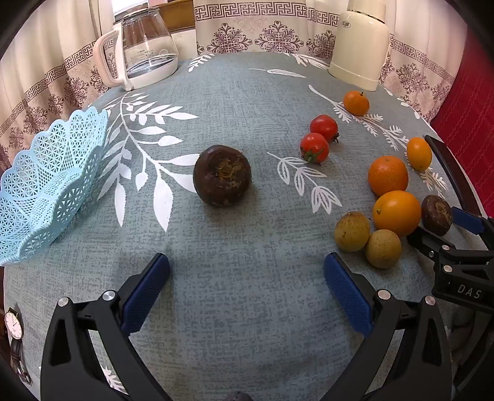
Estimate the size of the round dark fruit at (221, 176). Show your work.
Physical span ≈ 4.2 cm
Edge pixels: (212, 205), (231, 147)
Span in the image = √((231 - 212)² + (205 - 147)²) = 61 px
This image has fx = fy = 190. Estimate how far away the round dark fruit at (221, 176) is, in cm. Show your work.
Depth = focal length × physical span / span in the image = 190 × 4.2 / 61 = 13.1 cm
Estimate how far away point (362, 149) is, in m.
0.173
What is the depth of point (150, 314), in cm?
8.8
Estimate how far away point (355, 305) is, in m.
0.064
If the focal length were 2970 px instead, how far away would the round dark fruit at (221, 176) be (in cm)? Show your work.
Depth = focal length × physical span / span in the image = 2970 × 4.2 / 61 = 204.5 cm
